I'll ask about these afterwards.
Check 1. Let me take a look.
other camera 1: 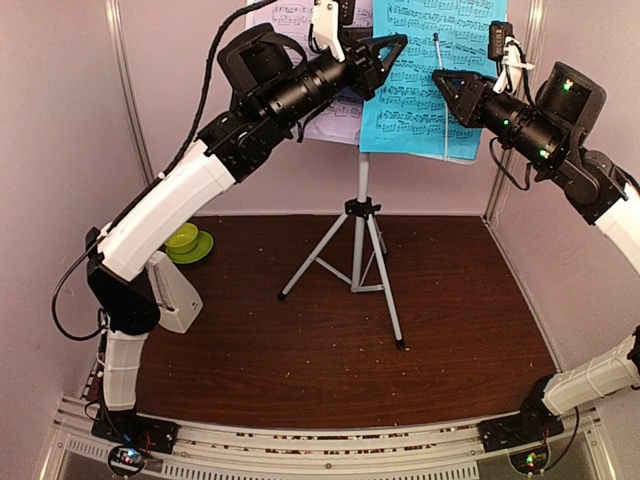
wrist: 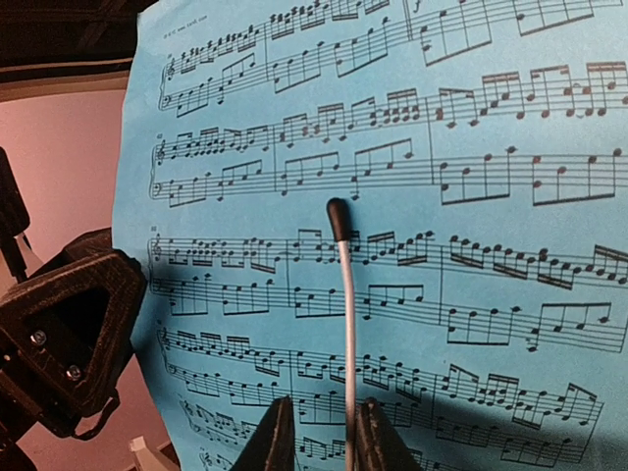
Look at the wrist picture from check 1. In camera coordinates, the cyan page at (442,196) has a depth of 3.1 inches.
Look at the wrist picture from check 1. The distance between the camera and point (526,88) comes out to 2.5 inches.
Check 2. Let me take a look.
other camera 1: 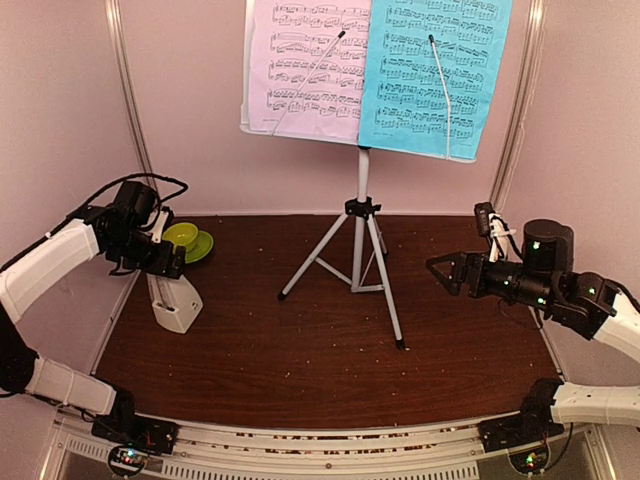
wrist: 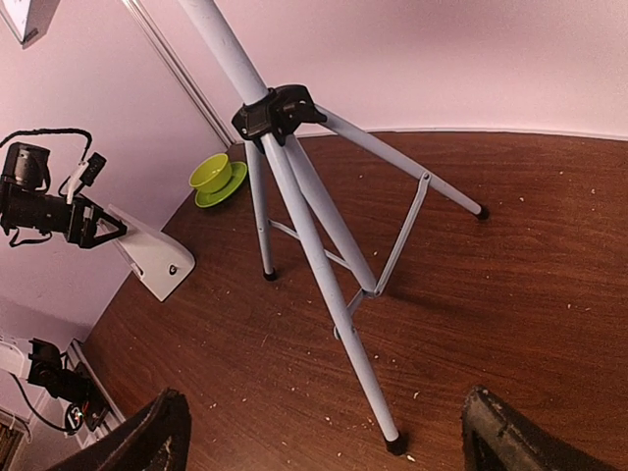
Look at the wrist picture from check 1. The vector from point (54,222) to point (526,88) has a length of 32.4 inches.
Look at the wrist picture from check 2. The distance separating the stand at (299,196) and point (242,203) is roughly 19.7 inches.
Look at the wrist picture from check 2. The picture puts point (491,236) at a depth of 15.5 inches.
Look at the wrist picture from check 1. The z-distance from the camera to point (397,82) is 3.2 inches.
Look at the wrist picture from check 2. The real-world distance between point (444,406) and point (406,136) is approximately 18.9 inches.
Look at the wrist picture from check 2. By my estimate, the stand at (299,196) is 8.6 inches from the camera.
